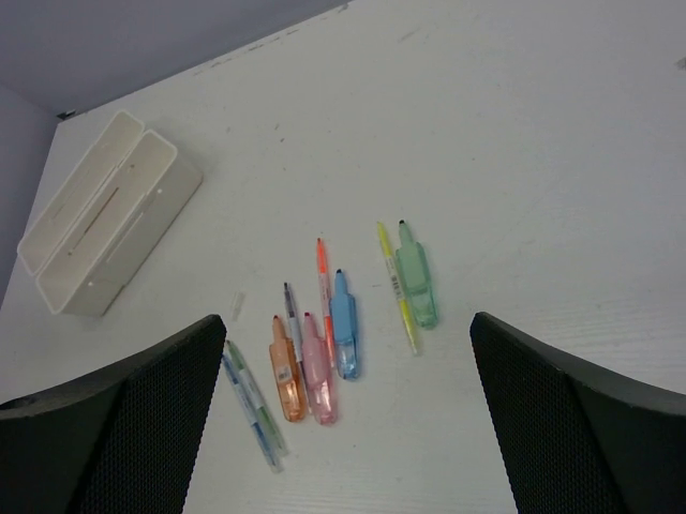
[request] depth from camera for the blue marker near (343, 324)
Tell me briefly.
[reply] The depth of the blue marker near (343, 324) is 41.6 centimeters.
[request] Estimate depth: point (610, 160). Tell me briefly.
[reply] Point (610, 160) lies at roughly 36.9 centimeters from the camera.
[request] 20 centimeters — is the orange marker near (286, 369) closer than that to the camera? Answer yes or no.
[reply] no
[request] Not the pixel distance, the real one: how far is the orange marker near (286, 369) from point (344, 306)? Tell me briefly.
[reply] As the crow flies, the orange marker near (286, 369) to point (344, 306) is 8.7 centimeters.
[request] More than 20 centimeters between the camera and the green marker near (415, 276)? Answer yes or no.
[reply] yes
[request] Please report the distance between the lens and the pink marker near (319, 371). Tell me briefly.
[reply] The pink marker near (319, 371) lies at roughly 41.2 centimeters from the camera.
